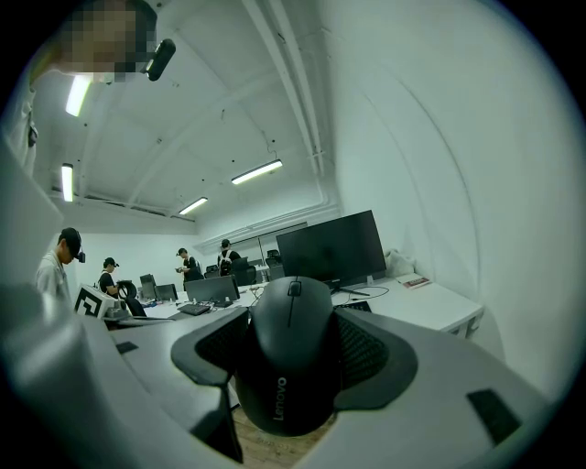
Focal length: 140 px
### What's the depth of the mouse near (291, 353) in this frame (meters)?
~0.08 meters

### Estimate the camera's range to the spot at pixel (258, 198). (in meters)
~3.79 meters

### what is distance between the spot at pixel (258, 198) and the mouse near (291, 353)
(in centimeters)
~403 centimeters

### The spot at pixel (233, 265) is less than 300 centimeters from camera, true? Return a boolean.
True

